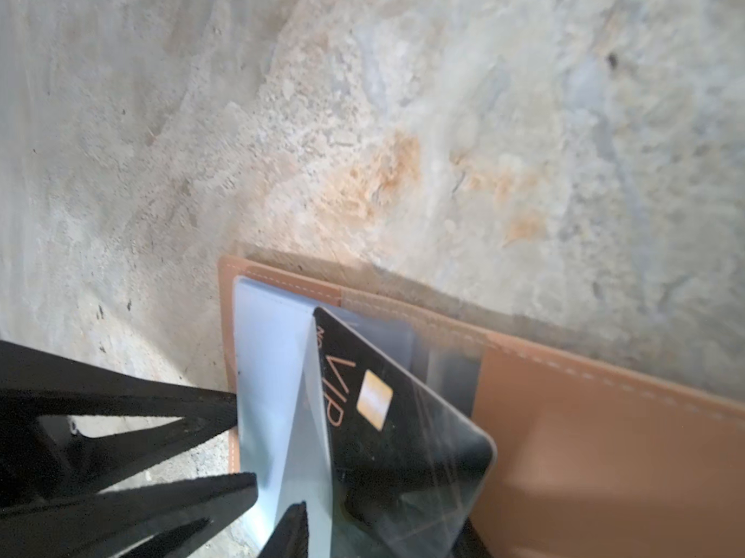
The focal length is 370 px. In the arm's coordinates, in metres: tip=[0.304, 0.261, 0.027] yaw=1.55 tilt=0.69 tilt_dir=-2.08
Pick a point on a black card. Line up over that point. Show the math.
Black card: pixel (404, 460)
Where the gripper would land: (376, 519)
Gap right in the picture ~ 0.011 m
Gap up in the picture ~ 0.021 m
Picture right, in the arm's axes = (cos(yaw), sin(yaw)) = (cos(1.55), sin(1.55)) = (0.021, 1.000)
Picture up, in the arm's axes = (-sin(yaw), cos(yaw)) = (-1.000, 0.021)
Move = gap right * picture right + gap up * picture up = 0.011 * (0.021, 1.000) + 0.021 * (-1.000, 0.021) = (-0.021, 0.011) m
Target = tip + move = (0.304, 0.261) + (-0.021, 0.011) = (0.283, 0.272) m
Length of the move = sqrt((-0.021)**2 + 0.011**2) = 0.024 m
Already lined up (within 0.02 m)? 0.024 >= 0.02, so no
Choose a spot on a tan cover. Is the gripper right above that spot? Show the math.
Tan cover: pixel (659, 474)
Where the gripper would land: (376, 519)
Gap right in the picture ~ 0.056 m
Gap up in the picture ~ 0.025 m
Picture right, in the arm's axes = (cos(yaw), sin(yaw)) = (cos(1.55), sin(1.55)) = (0.021, 1.000)
Picture up, in the arm's axes = (-sin(yaw), cos(yaw)) = (-1.000, 0.021)
Move = gap right * picture right + gap up * picture up = 0.056 * (0.021, 1.000) + 0.025 * (-1.000, 0.021) = (-0.024, 0.057) m
Target = tip + move = (0.304, 0.261) + (-0.024, 0.057) = (0.280, 0.318) m
Length of the move = sqrt((-0.024)**2 + 0.057**2) = 0.062 m
Lined up (within 0.02 m)? 0.062 >= 0.02, so no
